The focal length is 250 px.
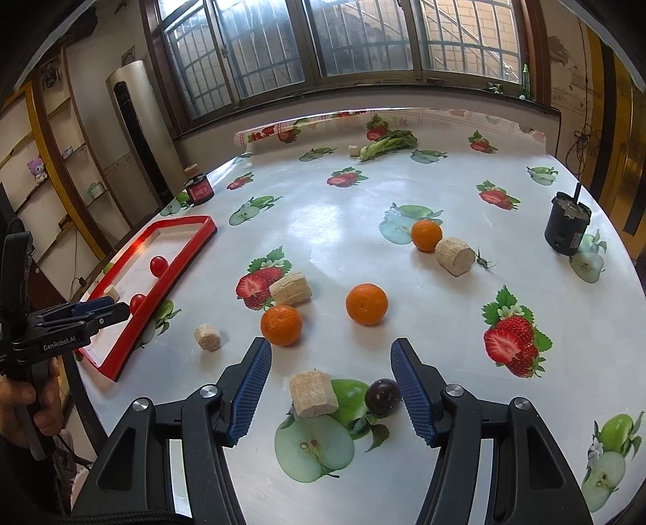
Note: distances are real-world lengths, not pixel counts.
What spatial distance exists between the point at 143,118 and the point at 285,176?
6.056 feet

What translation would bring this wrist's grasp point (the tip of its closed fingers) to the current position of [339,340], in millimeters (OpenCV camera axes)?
(8, 18, 82)

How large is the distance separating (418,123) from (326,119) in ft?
0.77

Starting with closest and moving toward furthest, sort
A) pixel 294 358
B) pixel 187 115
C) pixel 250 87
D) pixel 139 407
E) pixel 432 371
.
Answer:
pixel 139 407, pixel 432 371, pixel 294 358, pixel 250 87, pixel 187 115

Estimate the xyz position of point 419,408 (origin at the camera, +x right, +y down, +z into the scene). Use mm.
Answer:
(32, 46, 76)

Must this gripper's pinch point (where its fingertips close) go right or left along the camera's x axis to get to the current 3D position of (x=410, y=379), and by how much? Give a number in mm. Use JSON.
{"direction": "right", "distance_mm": 30}

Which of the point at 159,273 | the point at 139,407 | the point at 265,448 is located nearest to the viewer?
the point at 139,407

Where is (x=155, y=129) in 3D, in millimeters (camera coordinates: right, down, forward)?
(-1398, -1189, 1356)

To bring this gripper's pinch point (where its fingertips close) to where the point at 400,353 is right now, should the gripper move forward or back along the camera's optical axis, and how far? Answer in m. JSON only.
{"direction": "back", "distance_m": 0.025}

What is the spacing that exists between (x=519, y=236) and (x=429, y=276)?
15.6 centimetres

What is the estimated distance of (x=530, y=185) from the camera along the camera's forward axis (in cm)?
32.9

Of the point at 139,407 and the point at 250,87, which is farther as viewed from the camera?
the point at 250,87

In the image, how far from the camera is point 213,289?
288mm

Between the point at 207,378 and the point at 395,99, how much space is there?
4.600ft

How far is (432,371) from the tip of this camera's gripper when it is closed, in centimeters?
5.8

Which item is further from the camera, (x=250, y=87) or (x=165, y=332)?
(x=250, y=87)

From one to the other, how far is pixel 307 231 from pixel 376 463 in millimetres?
281

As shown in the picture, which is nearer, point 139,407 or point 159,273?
point 139,407

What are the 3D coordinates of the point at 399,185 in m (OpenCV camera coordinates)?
(0.114, -0.151, 0.376)

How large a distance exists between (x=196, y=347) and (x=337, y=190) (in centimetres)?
31.8

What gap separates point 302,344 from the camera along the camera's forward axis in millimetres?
215

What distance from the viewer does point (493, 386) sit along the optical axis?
0.15 meters

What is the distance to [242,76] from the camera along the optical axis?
1325 millimetres

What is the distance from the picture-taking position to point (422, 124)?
51.1cm

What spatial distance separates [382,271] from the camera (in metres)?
0.26

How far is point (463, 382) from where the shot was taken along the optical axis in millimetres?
161

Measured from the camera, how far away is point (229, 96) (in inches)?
58.39
